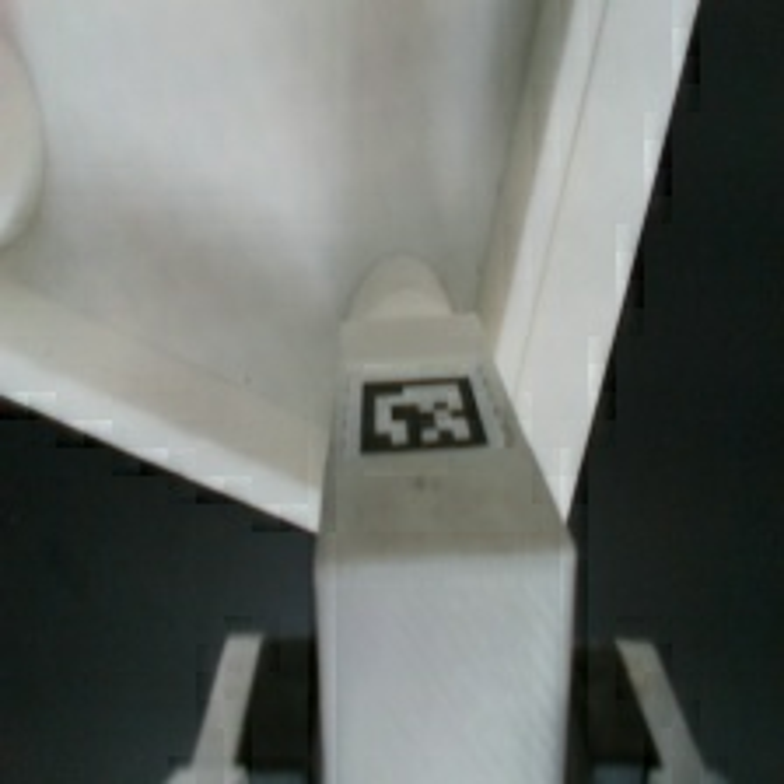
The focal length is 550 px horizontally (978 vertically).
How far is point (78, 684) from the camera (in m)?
0.178
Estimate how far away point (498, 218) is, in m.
0.155
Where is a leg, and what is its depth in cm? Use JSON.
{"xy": [428, 526], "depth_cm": 7.3}
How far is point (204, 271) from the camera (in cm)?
15.5
